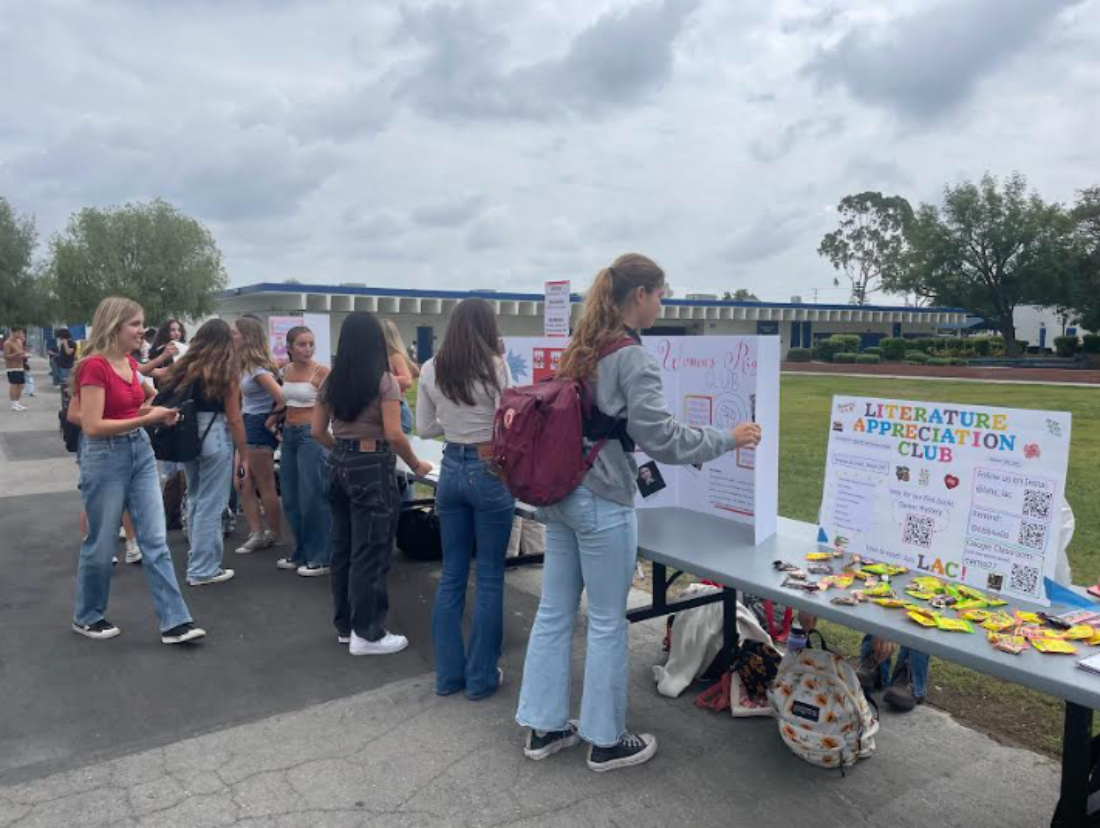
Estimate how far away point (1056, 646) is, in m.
2.309
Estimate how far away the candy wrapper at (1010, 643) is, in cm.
231.8
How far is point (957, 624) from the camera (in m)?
2.467
